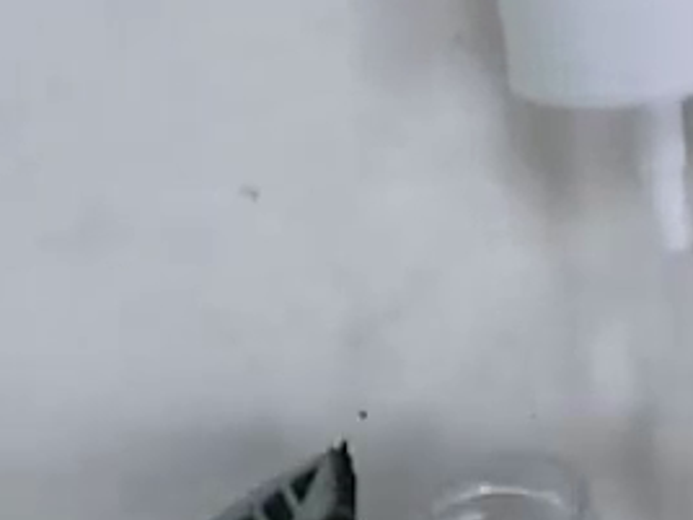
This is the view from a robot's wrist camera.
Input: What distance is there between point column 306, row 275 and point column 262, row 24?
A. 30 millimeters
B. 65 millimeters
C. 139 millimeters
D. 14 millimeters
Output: A.
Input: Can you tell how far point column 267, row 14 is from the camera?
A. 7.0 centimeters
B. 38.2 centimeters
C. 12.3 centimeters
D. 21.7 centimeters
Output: C.
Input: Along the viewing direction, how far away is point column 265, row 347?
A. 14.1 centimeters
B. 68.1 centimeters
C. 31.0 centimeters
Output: A.
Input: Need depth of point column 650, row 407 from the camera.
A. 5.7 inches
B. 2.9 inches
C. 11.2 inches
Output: A.
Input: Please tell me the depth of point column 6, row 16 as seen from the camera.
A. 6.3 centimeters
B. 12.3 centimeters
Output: B.
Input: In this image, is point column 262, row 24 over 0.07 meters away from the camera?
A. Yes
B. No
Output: A.
